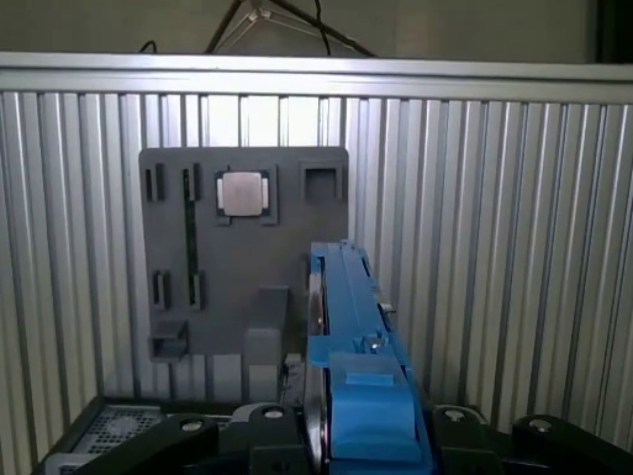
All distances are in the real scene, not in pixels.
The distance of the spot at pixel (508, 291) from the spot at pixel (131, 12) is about 116 centimeters.
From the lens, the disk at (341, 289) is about 18 centimeters away.
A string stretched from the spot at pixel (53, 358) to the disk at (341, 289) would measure 45 centimeters.
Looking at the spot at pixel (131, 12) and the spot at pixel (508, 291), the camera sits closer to the spot at pixel (508, 291).
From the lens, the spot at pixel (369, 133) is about 49 centimeters away.
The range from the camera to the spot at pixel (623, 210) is 51 centimeters.
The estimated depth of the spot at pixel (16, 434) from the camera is 53 centimeters.
